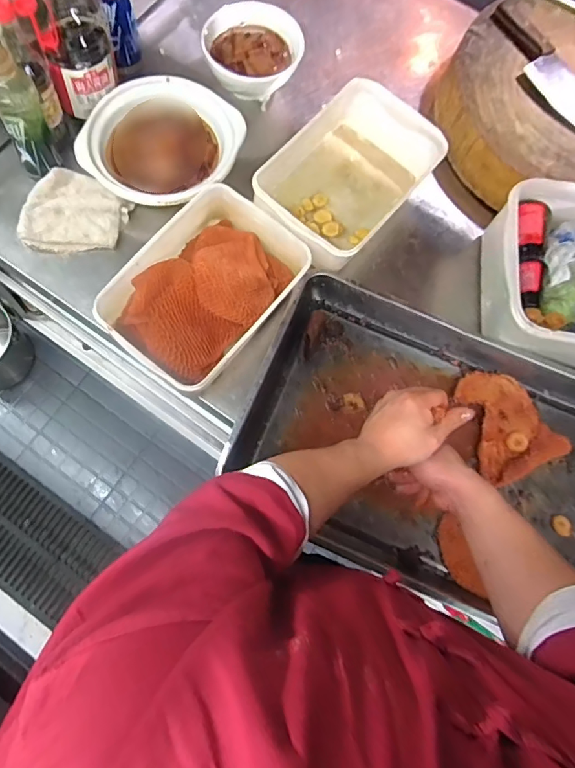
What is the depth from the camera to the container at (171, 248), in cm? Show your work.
Edges: (264, 212), (138, 359)
Physical size across the line of sight ≈ 30.2 cm
Size in pixels = √((264 - 138)² + (359 - 212)²) = 194 px
Focal length ≈ 490 px
Distance = focal length × physical size / size in pixels = 490 × 30.2 / 194 = 76.3 cm
